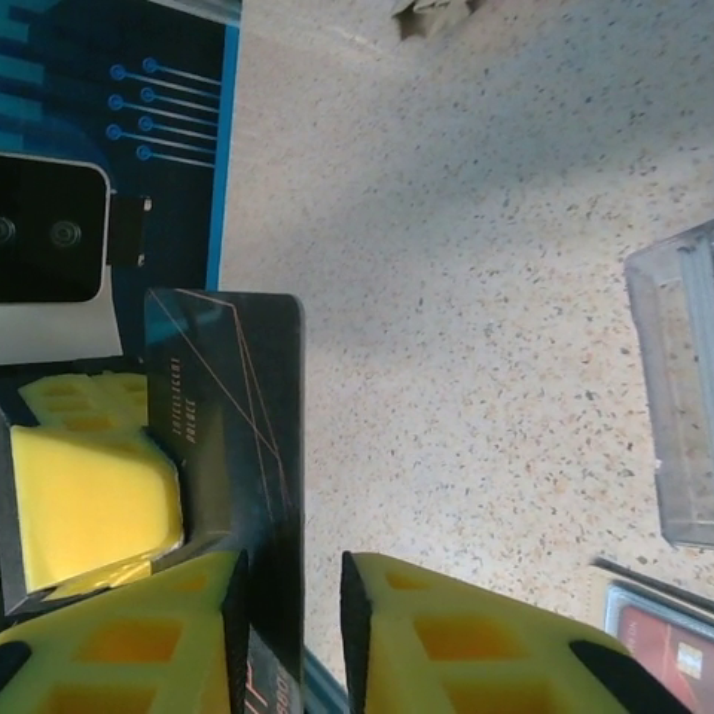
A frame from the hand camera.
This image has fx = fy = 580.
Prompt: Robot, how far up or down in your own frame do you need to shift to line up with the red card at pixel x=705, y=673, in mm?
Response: down by 126 mm

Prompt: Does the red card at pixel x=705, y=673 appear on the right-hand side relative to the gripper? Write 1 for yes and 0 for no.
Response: 1

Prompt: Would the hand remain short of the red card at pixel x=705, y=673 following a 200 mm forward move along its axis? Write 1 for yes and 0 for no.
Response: 0

